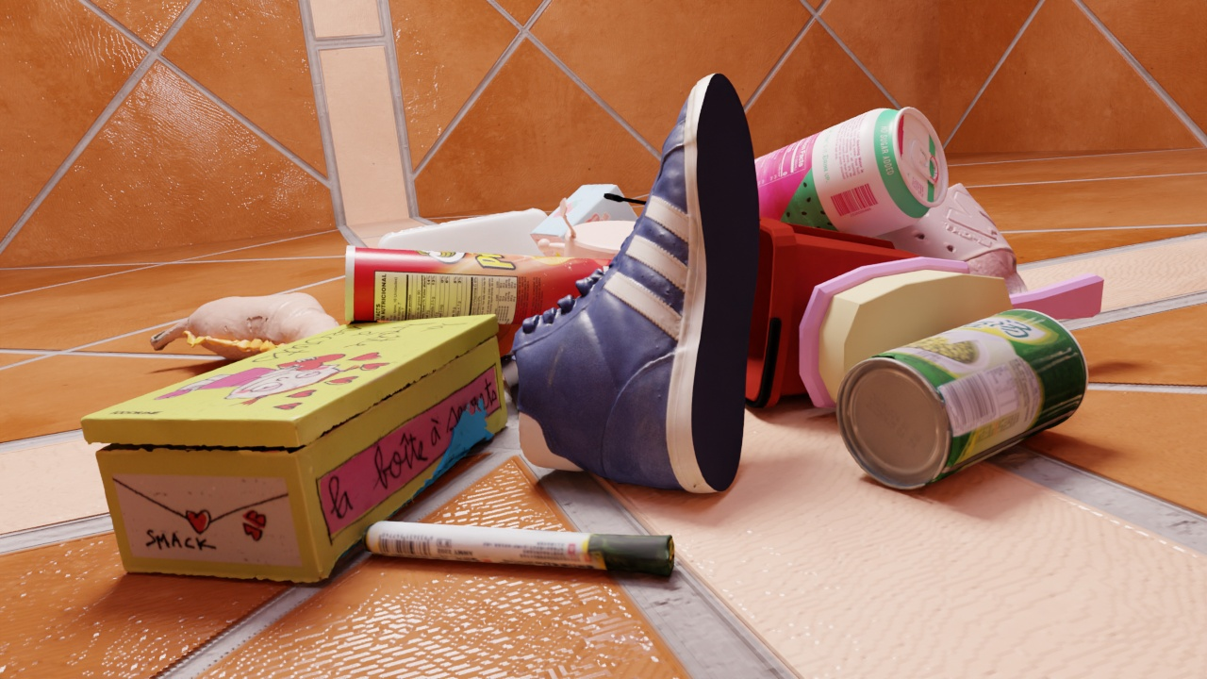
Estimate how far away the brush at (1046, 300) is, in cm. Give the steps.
Opposite edges: (802, 383), (1100, 277)
True size across the line of sight: about 19.5 cm
Apparent size = sqrt((1100 - 802)^2 + (383 - 277)^2) = 316 px
Focal length: about 870 px
Depth = focal length * true size / apparent size = 870 * 19.5 / 316 = 53.7 cm
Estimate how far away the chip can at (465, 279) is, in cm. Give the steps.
Opposite edges: (345, 262), (604, 265)
True size across the line of sight: about 18.5 cm
Apparent size = sqrt((604 - 345)^2 + (265 - 262)^2) = 259 px
Depth = focal length * true size / apparent size = 870 * 18.5 / 259 = 62.1 cm
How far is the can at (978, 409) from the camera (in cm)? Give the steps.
Opposite edges: (844, 444), (1079, 345)
True size across the line of sight: about 13.1 cm
Apparent size = sqrt((1079 - 844)^2 + (444 - 345)^2) = 255 px
Depth = focal length * true size / apparent size = 870 * 13.1 / 255 = 44.7 cm
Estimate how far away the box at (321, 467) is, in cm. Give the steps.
Opposite edges: (111, 523), (504, 391)
True size across the line of sight: about 23.2 cm
Apparent size = sqrt((504 - 111)^2 + (523 - 391)^2) = 415 px
Depth = focal length * true size / apparent size = 870 * 23.2 / 415 = 48.6 cm
